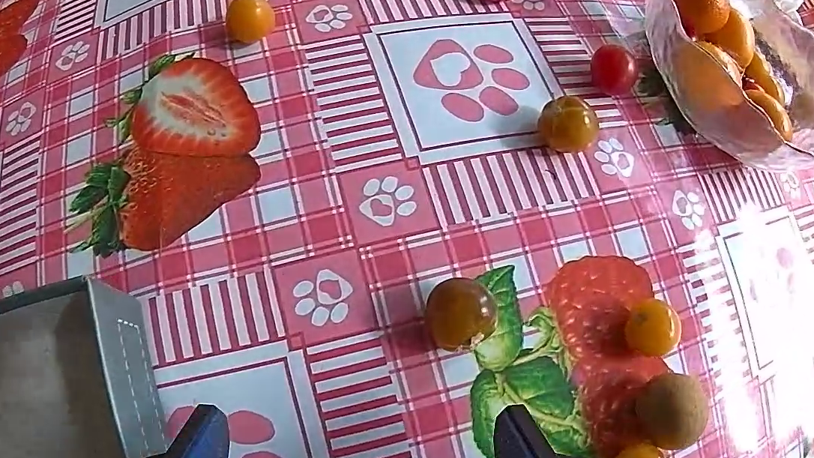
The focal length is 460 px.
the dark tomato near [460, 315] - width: 2.2 cm
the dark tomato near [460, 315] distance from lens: 13.4 cm
